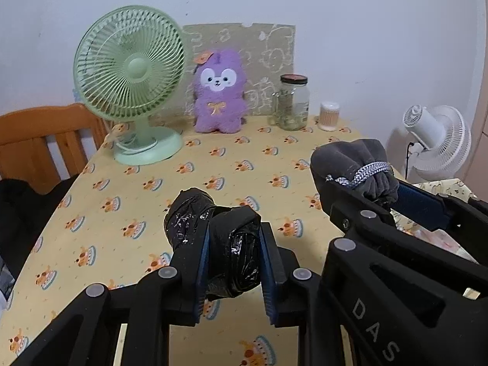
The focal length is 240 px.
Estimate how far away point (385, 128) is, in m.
0.78
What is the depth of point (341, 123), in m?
0.67
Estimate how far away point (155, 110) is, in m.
0.46
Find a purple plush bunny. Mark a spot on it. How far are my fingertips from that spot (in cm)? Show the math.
Where the fingertips would meet: pixel (231, 228), depth ≈ 13.1 cm
Purple plush bunny: pixel (219, 80), depth ≈ 57.6 cm
Ahead = object depth − fingertip depth = 57.6 − 13.1 = 44.5 cm
Right of the fingertips ≈ -3.0 cm
Down from the fingertips ≈ -25.0 cm
Distance = √(ahead² + right² + down²) = √(44.5² + (-3.0)² + (-25.0)²) = 51.1 cm
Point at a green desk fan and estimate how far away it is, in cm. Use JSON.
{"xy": [131, 58], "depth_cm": 34.3}
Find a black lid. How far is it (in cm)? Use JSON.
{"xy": [288, 79], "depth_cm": 56.3}
